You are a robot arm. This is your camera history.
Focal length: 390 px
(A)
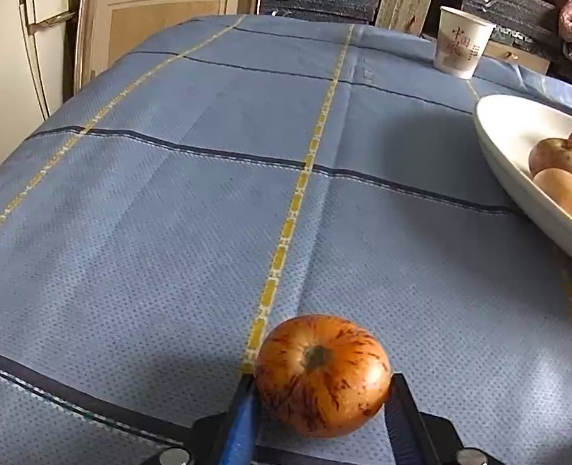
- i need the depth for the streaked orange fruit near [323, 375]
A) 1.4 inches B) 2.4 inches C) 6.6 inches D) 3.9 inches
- D
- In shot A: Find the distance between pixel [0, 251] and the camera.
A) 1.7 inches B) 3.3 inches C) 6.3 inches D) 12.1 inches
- C
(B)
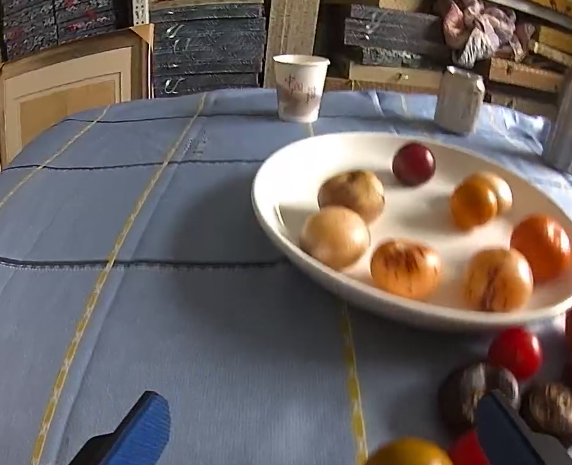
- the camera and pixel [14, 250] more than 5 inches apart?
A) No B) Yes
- B
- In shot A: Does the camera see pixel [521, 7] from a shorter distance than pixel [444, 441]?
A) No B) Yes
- A
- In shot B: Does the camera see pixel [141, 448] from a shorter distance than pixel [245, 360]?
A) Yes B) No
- A
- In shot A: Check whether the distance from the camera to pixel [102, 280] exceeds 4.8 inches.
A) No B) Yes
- B
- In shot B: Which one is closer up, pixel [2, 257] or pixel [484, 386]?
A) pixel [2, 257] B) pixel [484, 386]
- B
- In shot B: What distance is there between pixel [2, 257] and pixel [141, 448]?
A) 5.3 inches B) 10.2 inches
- B
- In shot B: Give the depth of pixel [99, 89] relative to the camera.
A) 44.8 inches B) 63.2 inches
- A
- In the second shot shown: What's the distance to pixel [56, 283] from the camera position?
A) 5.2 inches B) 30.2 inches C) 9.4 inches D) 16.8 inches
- C
